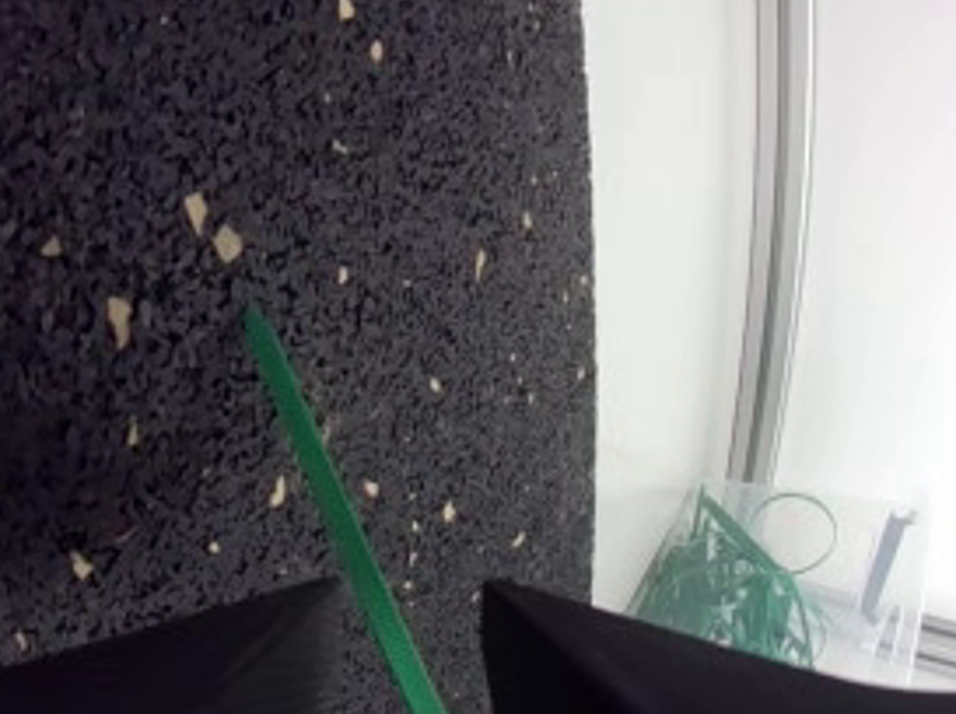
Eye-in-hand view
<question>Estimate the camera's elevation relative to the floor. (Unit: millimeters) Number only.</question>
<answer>93</answer>
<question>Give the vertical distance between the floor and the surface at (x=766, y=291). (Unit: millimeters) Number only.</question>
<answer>0</answer>
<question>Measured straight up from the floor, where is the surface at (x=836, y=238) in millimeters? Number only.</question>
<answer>49</answer>
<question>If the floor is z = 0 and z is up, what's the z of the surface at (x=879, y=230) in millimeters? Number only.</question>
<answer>84</answer>
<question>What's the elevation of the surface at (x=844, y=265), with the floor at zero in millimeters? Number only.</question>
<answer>59</answer>
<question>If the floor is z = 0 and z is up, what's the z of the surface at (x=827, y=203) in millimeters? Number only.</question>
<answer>39</answer>
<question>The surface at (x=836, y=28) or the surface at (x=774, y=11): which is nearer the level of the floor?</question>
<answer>surface at (x=774, y=11)</answer>
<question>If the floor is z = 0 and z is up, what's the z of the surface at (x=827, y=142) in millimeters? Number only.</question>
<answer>35</answer>
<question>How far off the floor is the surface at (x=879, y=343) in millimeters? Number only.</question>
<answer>100</answer>
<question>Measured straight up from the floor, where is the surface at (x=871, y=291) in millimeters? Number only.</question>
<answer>84</answer>
